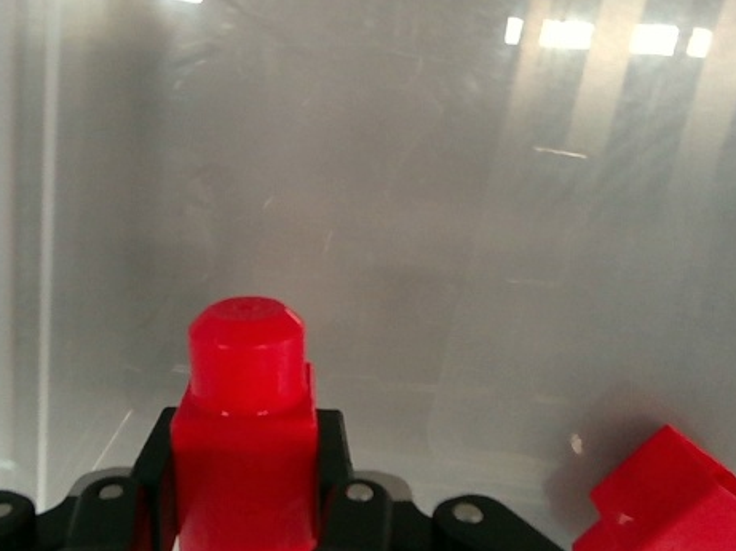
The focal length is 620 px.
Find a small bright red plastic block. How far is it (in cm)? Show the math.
Position in the image: (243, 427)
Edges: (171, 434), (316, 434)
Span in pixels = 316 - 171 = 145 px
Real span ~ 3.1 cm
Distance = focal length * real span / span in pixels = 620 * 3.1 / 145 = 13.3 cm
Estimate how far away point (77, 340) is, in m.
0.22
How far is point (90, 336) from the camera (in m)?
0.22
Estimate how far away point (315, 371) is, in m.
0.21
